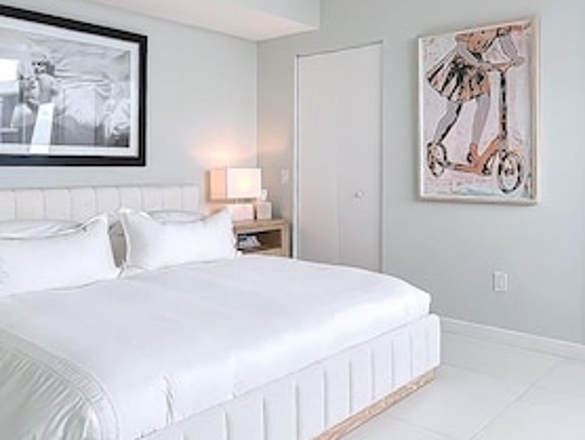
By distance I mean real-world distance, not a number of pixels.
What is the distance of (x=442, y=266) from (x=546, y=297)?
0.72 metres

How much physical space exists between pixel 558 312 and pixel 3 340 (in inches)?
118

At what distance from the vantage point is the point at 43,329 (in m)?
2.17

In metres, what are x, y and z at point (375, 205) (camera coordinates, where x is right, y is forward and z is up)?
(0.66, 4.31, 0.13)

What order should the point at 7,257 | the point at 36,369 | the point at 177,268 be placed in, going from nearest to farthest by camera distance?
the point at 36,369, the point at 7,257, the point at 177,268

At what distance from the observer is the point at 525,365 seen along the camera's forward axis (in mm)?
3287

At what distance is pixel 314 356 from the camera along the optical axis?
2.36 m

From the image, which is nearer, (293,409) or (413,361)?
(293,409)

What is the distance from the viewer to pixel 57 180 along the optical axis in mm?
3775

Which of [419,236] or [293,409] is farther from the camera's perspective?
[419,236]

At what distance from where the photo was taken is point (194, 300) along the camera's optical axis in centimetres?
261

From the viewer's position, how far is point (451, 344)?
3.69 metres

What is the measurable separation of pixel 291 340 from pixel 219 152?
2791mm

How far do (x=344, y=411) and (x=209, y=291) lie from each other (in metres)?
0.84

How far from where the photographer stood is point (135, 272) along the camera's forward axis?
3.23 metres

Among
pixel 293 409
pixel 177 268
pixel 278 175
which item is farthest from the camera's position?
pixel 278 175

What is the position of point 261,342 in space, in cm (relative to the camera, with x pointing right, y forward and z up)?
(-11, 218, -45)

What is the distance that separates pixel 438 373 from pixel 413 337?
0.47m

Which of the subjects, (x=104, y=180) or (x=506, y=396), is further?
(x=104, y=180)

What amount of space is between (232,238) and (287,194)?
1.21 metres

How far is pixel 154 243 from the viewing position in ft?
11.0

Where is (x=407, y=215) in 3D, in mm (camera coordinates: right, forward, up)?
(864, 4100, 49)

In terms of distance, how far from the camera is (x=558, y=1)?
3224 mm
